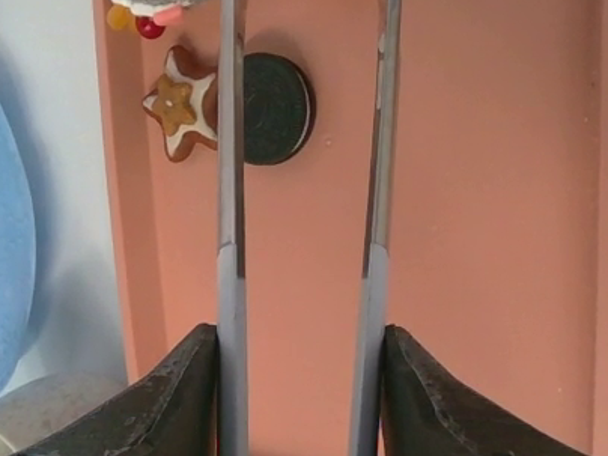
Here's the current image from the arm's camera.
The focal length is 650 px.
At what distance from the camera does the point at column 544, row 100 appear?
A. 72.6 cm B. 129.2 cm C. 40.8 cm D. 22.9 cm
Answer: D
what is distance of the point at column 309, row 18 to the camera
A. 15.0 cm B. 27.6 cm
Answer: B
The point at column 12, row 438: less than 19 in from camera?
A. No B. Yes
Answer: B
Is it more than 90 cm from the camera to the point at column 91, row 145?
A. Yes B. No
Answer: B
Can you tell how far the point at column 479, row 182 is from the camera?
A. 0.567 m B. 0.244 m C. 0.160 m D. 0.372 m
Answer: B
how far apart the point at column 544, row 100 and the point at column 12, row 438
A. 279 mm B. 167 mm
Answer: A
